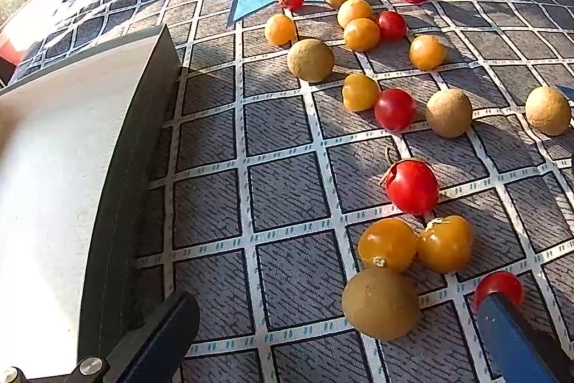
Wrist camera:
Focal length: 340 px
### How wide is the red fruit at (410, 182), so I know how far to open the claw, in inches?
0.8 inches

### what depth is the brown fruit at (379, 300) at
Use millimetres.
109 millimetres

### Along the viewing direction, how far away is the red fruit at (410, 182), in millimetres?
136 millimetres

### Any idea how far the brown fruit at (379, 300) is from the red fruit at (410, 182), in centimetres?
5.0 centimetres

